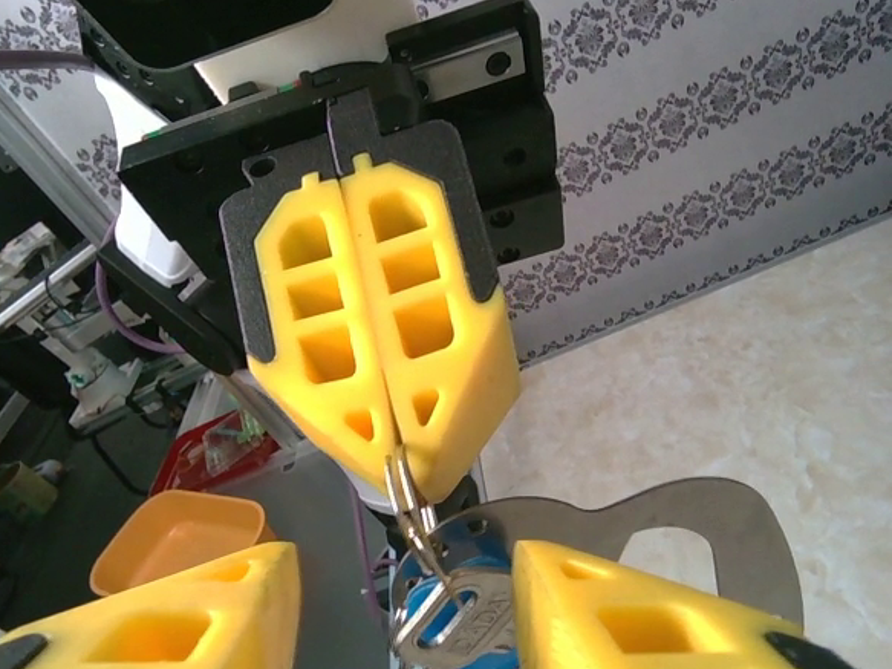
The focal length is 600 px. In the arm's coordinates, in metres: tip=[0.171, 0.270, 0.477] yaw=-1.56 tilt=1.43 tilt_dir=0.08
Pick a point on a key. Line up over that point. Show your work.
Key: at (452, 620)
Going straight down, the gripper lands: below the image
Gap right in the image ~ -0.005 m
Gap up in the image ~ 0.008 m
Image right, in the arm's axes = (cos(yaw), sin(yaw)) = (cos(-1.56), sin(-1.56)) = (0.011, -1.000)
Image up, in the arm's axes = (-sin(yaw), cos(yaw)) = (1.000, 0.011)
Move = gap right * image right + gap up * image up = -0.005 * (0.011, -1.000) + 0.008 * (1.000, 0.011) = (0.008, 0.005) m
Target = tip + move = (0.171, 0.270) + (0.008, 0.005) = (0.179, 0.275) m
Distance to move = sqrt(0.008**2 + 0.005**2) = 0.009 m
Lined up already (within 0.02 m)? 0.009 < 0.02, so yes
